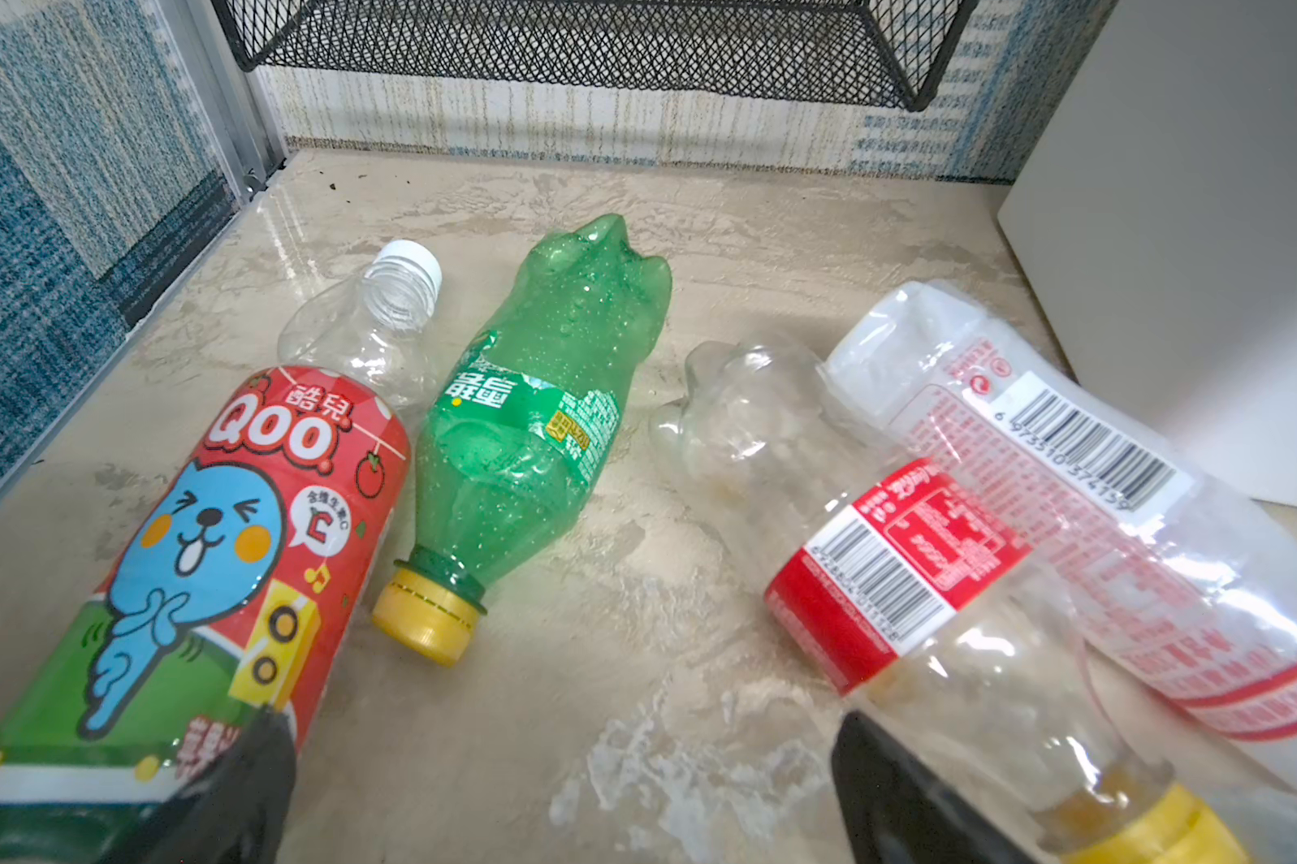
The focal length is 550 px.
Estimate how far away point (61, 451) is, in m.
0.224
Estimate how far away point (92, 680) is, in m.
0.109
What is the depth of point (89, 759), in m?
0.100
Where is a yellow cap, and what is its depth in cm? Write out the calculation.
Location: (422, 615)
Opposite edges: (382, 591), (469, 641)
Size in the image = sqrt((469 - 382)^2 + (641 - 591)^2) = 100 px
True size: about 2.8 cm
Depth = focal length * true size / size in the image = 550 * 2.8 / 100 = 15.4 cm
